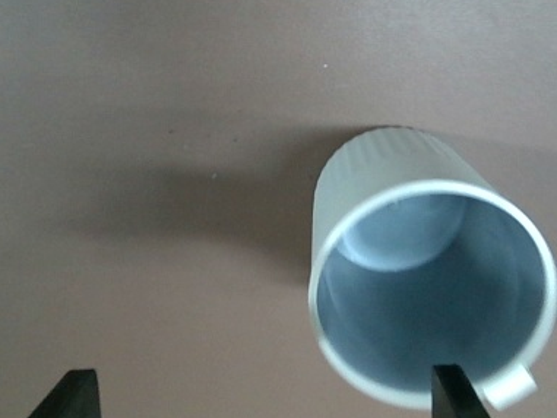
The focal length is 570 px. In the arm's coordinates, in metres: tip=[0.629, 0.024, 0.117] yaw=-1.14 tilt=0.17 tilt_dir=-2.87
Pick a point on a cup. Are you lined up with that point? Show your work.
Cup: at (433, 272)
Going straight down, the gripper lands at: (286, 225)
Error right in the picture ≈ 0.070 m
Error up in the picture ≈ -0.019 m
Picture right, in the arm's axes = (cos(yaw), sin(yaw)) = (cos(-1.14), sin(-1.14)) = (0.418, -0.909)
Picture up, in the arm's axes = (-sin(yaw), cos(yaw)) = (0.909, 0.418)
Move = error right × picture right + error up × picture up = 0.070 × (0.418, -0.909) + (-0.019) × (0.909, 0.418) = (0.012, -0.072) m
Target = tip + move = (0.629, 0.024) + (0.012, -0.072) = (0.641, -0.048) m
Distance to move = √(0.012² + (-0.072)²) = 0.073 m
Lined up (within 0.02 m)? 0.073 ≥ 0.02, so no
